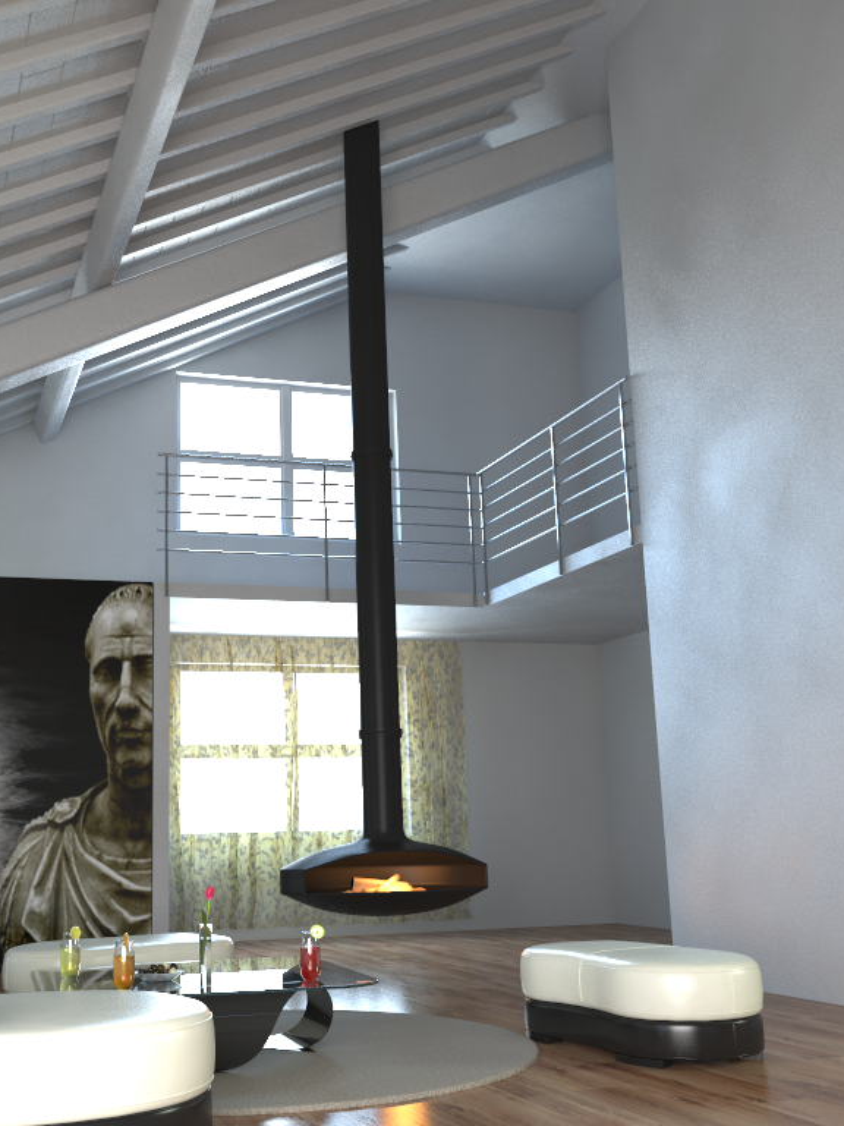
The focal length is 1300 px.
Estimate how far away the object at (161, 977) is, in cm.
481.2
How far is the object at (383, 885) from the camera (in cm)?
721.1
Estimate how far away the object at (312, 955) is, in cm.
474.4
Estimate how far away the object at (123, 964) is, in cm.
455.1
